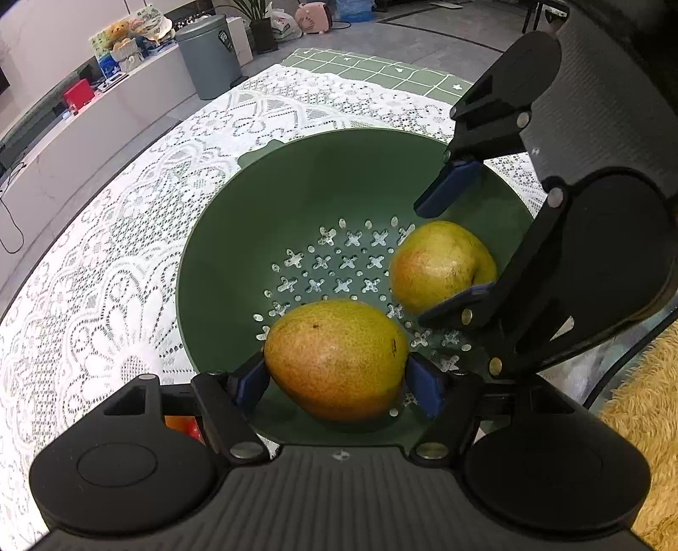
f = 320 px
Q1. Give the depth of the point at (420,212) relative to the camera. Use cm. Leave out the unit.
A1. 19

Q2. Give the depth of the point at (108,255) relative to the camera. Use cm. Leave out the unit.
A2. 28

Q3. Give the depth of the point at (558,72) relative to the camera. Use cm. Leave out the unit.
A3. 8

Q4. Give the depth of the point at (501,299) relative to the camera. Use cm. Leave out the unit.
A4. 11

